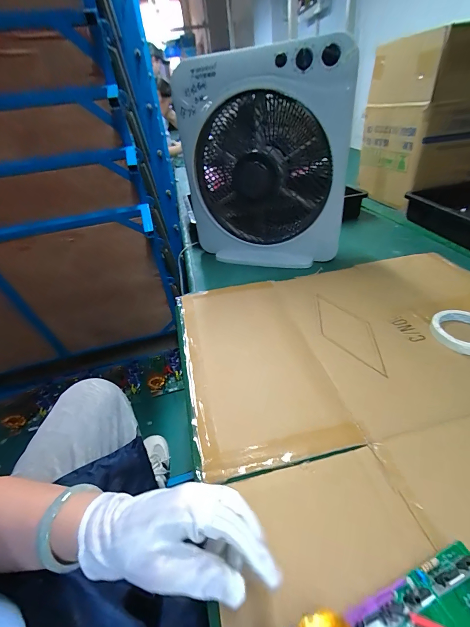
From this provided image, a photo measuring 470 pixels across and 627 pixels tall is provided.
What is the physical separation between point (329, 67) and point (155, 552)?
685 millimetres

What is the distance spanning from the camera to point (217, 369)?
478mm

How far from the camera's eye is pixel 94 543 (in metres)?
0.245

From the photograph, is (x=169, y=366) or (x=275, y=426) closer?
(x=275, y=426)

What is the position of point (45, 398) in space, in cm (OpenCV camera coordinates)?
(-66.9, 30.0, 105.1)

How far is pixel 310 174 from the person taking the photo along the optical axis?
0.657 m

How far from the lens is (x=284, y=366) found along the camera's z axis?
1.573 feet

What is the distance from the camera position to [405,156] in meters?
0.902

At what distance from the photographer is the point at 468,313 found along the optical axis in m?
0.504

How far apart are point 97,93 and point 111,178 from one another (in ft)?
0.570

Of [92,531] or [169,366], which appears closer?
[92,531]

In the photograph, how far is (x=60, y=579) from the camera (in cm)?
34.7

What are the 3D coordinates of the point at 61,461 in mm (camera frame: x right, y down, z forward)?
(-264, 225, 452)

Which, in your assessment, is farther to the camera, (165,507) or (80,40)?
(80,40)

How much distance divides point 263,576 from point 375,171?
1.146 metres

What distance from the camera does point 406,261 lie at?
2.272ft

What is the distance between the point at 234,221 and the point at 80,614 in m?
0.735

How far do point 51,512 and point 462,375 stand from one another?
1.724 ft

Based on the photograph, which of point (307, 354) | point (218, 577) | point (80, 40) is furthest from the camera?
point (80, 40)

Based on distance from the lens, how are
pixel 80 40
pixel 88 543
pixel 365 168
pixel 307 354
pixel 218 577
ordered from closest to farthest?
pixel 218 577 < pixel 88 543 < pixel 307 354 < pixel 80 40 < pixel 365 168

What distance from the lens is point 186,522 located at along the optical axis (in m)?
0.229

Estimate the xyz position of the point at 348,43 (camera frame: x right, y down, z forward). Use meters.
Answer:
(0.178, -0.423, 0.467)
